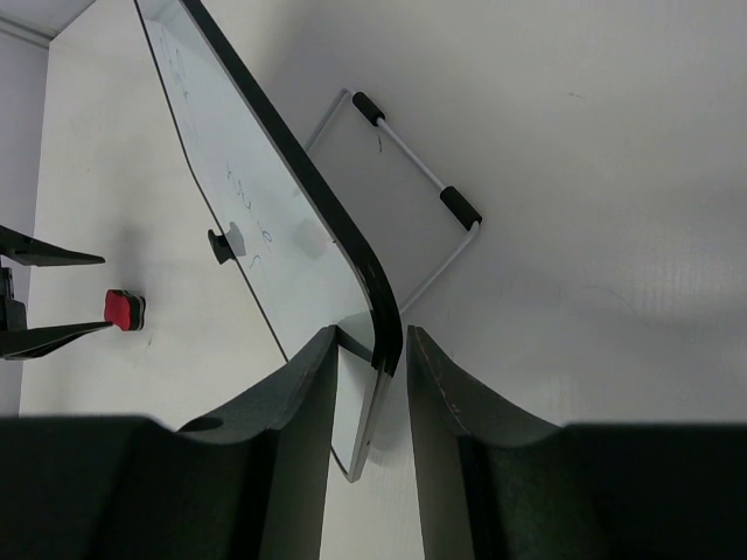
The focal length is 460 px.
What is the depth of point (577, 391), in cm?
21.0
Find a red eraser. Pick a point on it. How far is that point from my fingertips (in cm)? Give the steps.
Where the fingertips would meet: pixel (370, 340), depth ≈ 14.9 cm
Red eraser: pixel (123, 308), depth ≈ 49.7 cm
Ahead = object depth - fingertip depth = 49.7 - 14.9 = 34.8 cm
Right of the fingertips ≈ -27.5 cm
Down from the fingertips ≈ 0.7 cm
Total distance = √(ahead² + right² + down²) = √(34.8² + (-27.5)² + 0.7²) = 44.4 cm
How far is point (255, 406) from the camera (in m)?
0.08
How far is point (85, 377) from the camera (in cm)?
61.4
